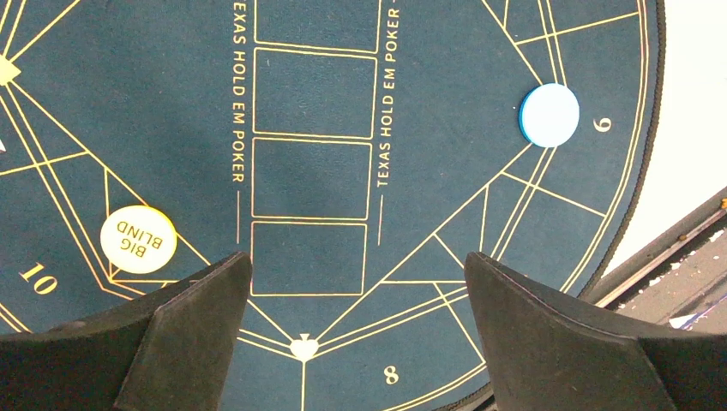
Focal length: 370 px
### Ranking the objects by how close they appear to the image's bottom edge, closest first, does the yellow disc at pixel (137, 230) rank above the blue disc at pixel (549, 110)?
yes

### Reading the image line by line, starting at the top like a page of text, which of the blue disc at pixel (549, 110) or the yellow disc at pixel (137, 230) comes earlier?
the blue disc

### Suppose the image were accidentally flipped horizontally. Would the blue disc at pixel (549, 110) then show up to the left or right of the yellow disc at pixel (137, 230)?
left

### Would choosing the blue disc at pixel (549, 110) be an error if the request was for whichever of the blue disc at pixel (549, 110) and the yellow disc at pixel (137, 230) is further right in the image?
no

